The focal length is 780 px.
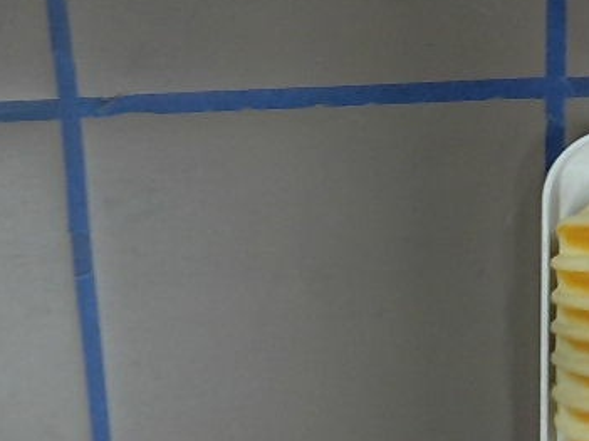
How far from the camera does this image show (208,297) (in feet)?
1.325

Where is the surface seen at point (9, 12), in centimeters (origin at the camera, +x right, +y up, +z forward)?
(-13.5, 9.9, 38.7)

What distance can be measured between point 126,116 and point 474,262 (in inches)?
7.34

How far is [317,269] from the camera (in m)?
0.396

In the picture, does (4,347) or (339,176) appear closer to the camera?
(339,176)

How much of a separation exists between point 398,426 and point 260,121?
0.572 feet

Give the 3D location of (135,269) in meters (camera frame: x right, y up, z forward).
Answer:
(-0.080, -0.025, 0.404)

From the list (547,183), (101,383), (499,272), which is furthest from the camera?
(101,383)

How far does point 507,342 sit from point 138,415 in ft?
0.647

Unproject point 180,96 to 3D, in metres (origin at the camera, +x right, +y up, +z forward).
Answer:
(-0.055, 0.060, 0.387)

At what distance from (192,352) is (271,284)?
56 mm

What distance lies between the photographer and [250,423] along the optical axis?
41.4 centimetres

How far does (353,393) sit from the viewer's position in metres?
0.406

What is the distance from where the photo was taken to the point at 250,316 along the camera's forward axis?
40.4 cm

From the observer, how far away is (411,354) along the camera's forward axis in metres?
0.400

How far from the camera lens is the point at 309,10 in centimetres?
37.4

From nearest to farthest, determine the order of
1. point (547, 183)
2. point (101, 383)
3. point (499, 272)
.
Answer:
point (547, 183) → point (499, 272) → point (101, 383)

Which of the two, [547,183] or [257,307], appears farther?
[257,307]

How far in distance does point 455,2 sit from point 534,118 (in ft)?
0.222

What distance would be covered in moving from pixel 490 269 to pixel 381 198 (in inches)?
2.61

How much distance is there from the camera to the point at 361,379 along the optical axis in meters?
0.405

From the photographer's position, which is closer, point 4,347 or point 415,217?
point 415,217

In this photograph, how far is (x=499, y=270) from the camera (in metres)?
0.387
